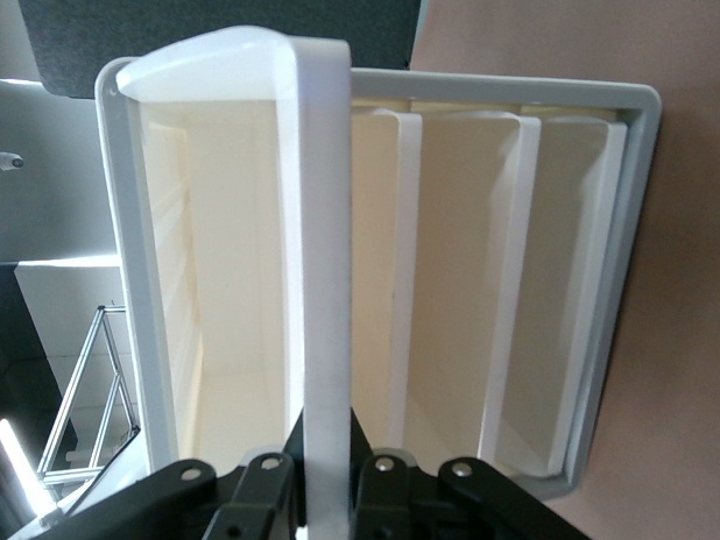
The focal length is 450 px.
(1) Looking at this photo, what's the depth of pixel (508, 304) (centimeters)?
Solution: around 26.3 cm
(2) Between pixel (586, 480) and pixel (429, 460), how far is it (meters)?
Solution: around 0.114 m
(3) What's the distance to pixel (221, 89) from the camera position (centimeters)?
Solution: around 15.8 cm
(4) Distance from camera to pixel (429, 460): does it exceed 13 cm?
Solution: yes
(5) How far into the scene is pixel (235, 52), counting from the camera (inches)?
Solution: around 4.7 in
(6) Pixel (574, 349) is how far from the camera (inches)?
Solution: around 12.1 in
